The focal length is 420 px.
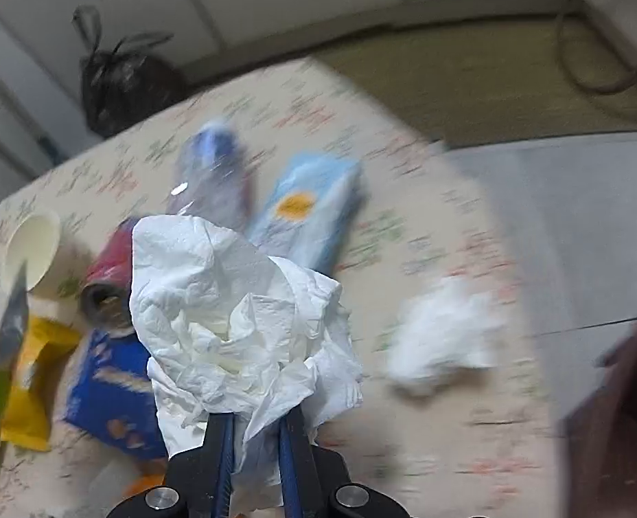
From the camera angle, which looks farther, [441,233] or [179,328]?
[441,233]

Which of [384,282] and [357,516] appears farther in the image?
[384,282]

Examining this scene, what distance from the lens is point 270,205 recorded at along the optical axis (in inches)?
11.44

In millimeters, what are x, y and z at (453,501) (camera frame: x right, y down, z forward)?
(78, 126, 193)

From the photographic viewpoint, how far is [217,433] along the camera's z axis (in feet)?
0.29

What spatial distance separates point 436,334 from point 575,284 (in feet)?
1.30

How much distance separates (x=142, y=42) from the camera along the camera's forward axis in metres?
0.67

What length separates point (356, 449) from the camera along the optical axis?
0.728 feet

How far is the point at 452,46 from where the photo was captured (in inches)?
29.94

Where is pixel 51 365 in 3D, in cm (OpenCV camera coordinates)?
(-22.4, 8.6, 29.8)

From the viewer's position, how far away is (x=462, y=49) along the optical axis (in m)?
0.75

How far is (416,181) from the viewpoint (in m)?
0.30

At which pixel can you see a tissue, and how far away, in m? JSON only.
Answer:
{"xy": [240, 321], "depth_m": 0.106}

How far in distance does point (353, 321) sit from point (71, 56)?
897 millimetres

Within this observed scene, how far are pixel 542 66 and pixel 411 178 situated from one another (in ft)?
2.02

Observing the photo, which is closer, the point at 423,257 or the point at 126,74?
the point at 423,257

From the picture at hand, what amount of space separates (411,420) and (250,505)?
0.13m

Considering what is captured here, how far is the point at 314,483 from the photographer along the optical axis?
7.3 centimetres

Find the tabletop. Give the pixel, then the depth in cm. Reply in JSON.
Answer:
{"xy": [425, 444], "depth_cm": 21.3}
